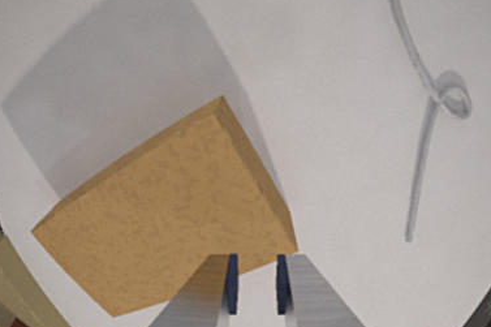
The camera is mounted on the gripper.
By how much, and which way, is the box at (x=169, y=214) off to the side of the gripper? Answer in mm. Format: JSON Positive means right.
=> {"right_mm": -34}
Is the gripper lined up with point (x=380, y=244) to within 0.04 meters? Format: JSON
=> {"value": false}
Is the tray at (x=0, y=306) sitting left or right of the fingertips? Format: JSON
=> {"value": "left"}
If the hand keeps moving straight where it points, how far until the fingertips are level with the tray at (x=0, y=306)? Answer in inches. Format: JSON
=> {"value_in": 1.9}
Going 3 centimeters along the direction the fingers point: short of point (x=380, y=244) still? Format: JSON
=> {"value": true}
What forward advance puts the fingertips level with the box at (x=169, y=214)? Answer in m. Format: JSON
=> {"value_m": 0.022}
